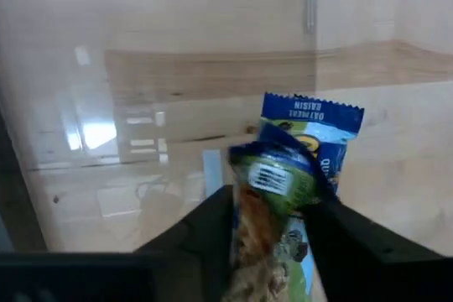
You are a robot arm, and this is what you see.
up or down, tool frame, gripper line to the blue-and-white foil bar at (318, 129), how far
That's 3.3 centimetres up, gripper frame.
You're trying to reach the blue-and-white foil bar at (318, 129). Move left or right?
Right for the blue-and-white foil bar at (318, 129).
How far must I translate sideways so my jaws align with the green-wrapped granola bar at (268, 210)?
That's 0.4 centimetres left.
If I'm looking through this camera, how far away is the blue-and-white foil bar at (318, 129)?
Its depth is about 8.5 centimetres.
